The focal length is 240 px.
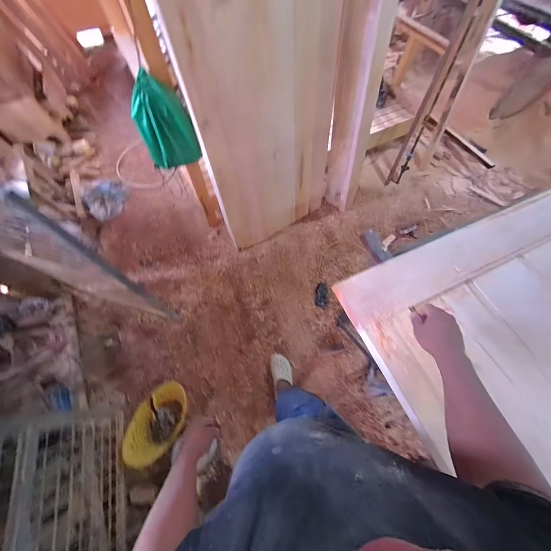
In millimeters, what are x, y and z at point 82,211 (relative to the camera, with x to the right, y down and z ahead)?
(-1429, -474, 1784)

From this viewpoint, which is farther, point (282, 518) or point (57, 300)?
point (57, 300)

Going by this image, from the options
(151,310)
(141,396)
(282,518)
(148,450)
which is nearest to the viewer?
(282,518)

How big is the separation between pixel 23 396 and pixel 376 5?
2.168 m

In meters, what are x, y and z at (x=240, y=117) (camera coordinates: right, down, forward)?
(-0.159, -0.721, 1.103)

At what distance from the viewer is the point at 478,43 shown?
1495mm

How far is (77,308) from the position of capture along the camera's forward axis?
1.428 meters

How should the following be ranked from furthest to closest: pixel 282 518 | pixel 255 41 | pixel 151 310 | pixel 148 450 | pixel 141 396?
pixel 151 310 → pixel 141 396 → pixel 148 450 → pixel 255 41 → pixel 282 518

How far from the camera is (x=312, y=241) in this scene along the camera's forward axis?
1.778 metres

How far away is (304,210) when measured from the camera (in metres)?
1.813

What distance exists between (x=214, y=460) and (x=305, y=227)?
1528 mm

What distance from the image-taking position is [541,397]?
24.03 inches

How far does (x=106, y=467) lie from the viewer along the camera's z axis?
1.023 meters

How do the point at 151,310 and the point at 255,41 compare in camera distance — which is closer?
the point at 255,41

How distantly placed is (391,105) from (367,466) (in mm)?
2668

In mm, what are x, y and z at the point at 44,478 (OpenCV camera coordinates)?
(-735, 647, 767)

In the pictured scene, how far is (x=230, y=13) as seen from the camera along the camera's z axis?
0.843 metres

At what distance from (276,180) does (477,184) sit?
73.10 inches

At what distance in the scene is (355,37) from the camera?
1.076 m

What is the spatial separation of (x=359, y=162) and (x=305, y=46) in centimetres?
71.1

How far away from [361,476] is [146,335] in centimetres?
150.4

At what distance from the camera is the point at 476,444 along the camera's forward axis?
0.382 meters
